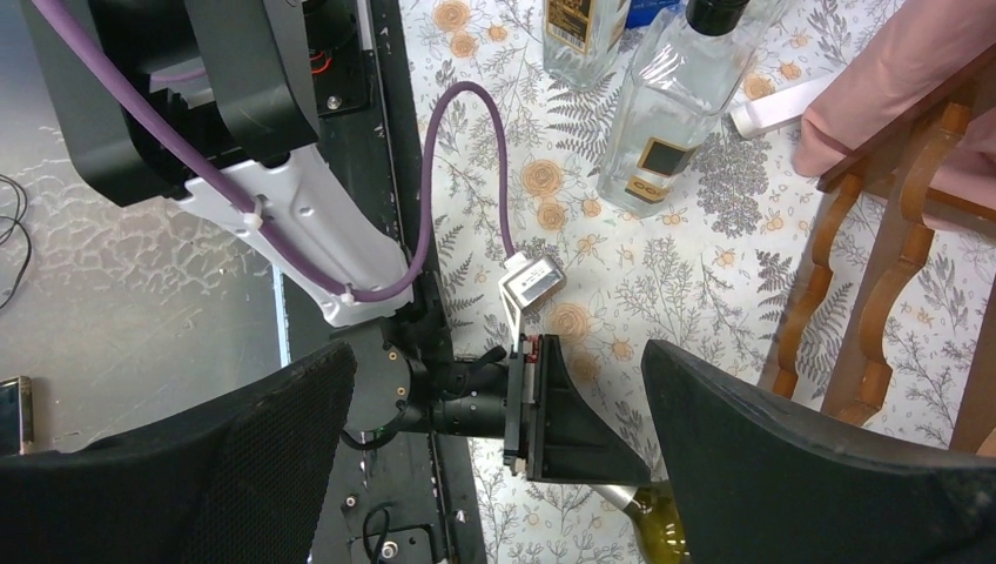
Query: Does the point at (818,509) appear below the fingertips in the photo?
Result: yes
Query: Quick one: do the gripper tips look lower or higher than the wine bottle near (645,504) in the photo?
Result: higher
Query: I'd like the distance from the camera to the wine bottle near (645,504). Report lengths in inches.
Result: around 13.8 in
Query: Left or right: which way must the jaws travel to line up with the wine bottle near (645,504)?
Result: right
